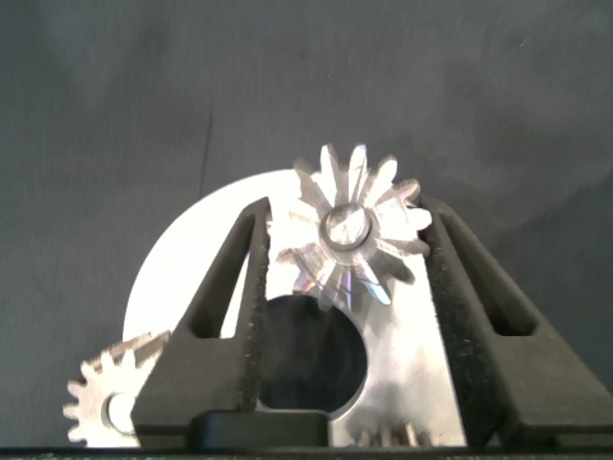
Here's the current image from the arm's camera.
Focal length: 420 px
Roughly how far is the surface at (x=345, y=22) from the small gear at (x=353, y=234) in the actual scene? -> About 91 mm.
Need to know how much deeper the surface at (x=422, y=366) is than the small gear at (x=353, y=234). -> Something like 38 mm.
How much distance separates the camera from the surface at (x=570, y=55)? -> 145 mm.
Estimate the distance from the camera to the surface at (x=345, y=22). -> 153 mm.
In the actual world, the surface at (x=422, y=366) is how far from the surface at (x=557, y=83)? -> It's about 110 mm.
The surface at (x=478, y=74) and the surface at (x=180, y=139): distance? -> ~113 mm
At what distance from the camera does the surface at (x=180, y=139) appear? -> Depth: 161 mm.
